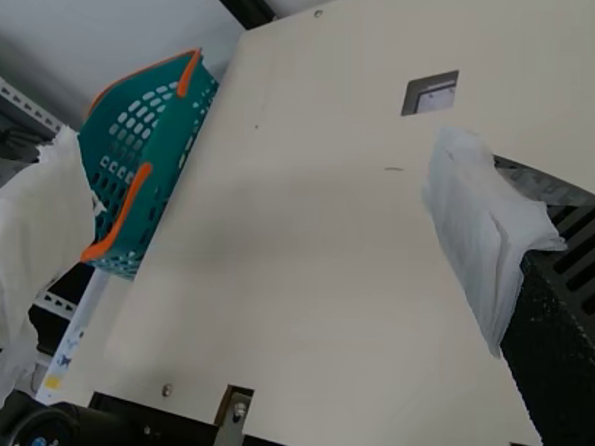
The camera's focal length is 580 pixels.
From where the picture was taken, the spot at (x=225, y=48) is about 105.7 cm away.
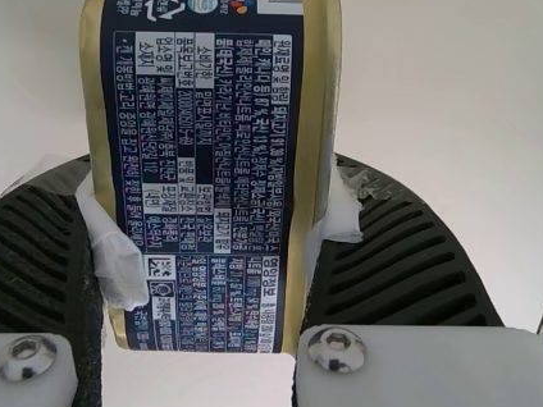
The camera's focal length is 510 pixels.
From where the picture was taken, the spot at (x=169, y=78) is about 8.8 cm away.
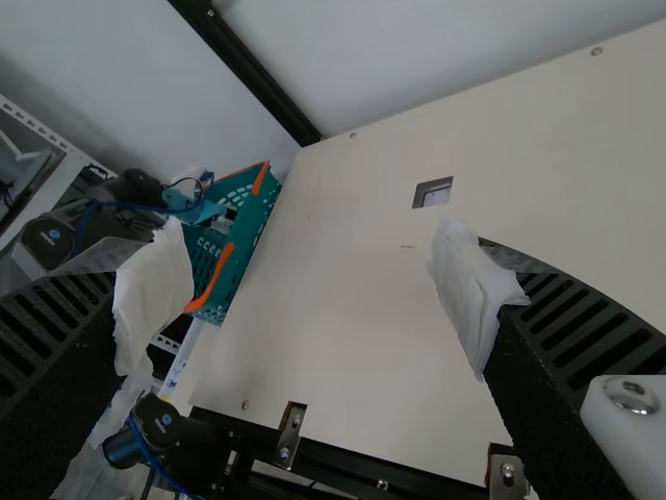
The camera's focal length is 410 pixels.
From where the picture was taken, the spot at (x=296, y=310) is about 67.0 cm away.
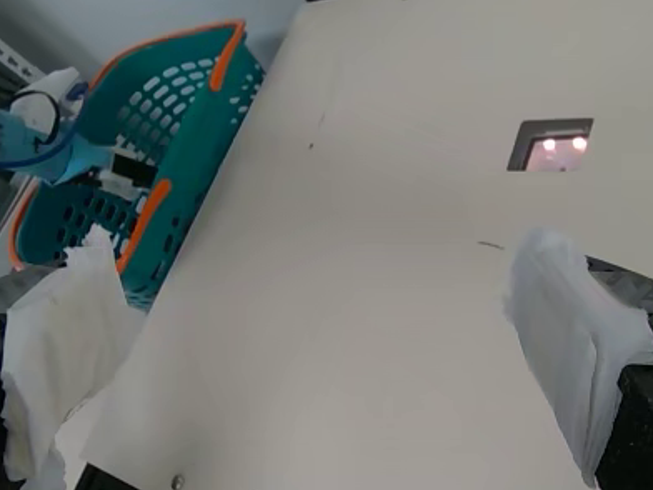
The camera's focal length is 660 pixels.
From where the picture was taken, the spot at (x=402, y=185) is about 60.1 cm away.
